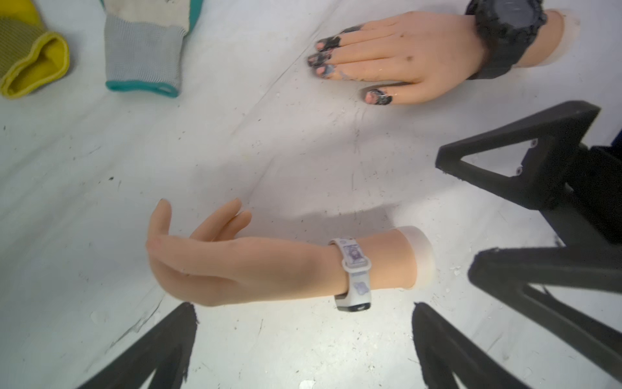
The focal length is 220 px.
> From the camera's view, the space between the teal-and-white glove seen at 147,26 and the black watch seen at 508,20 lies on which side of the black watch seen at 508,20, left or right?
Left.
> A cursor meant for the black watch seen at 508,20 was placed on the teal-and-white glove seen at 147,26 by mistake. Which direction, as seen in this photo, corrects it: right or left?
Right.
